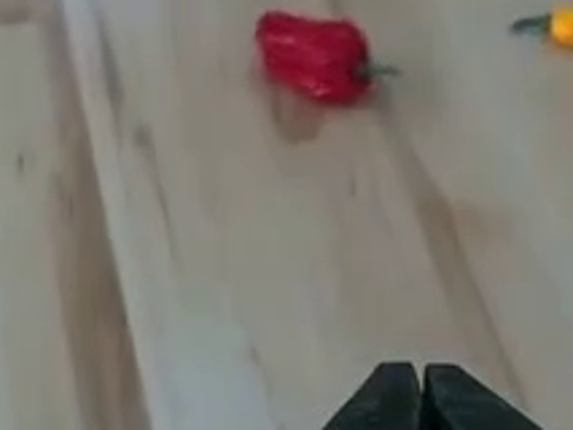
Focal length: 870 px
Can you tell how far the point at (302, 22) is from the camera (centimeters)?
Around 28 cm.
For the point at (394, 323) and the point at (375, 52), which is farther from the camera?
The point at (375, 52).
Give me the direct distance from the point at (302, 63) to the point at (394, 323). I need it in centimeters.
Around 9 cm.
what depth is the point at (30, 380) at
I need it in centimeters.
Around 24 cm.
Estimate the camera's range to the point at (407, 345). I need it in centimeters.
Around 24 cm.
